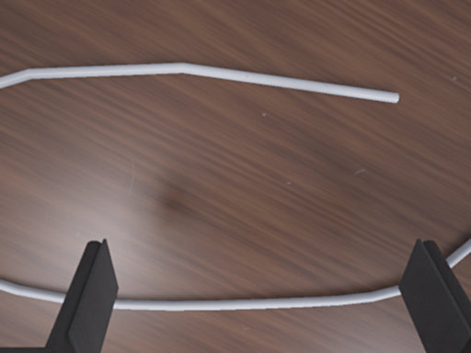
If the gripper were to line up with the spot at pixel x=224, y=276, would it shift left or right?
Left
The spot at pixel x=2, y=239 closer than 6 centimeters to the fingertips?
No
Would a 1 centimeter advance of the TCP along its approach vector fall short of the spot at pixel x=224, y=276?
Yes
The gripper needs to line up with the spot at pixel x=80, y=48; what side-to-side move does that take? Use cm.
Left 6.3 centimeters
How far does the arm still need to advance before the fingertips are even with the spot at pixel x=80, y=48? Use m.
0.060 meters
